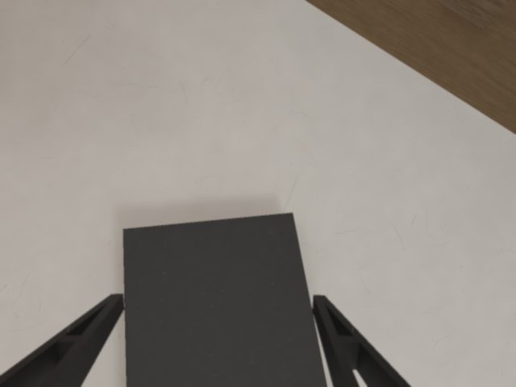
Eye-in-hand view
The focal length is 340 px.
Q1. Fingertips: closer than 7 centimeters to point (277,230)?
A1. nope

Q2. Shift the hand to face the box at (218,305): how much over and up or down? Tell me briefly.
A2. Slide 0.9 centimeters left and 5.6 centimeters down.

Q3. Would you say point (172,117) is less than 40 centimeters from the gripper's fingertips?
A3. yep

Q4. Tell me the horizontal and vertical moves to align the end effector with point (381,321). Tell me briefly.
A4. About 10.8 centimeters right and 8.9 centimeters down.

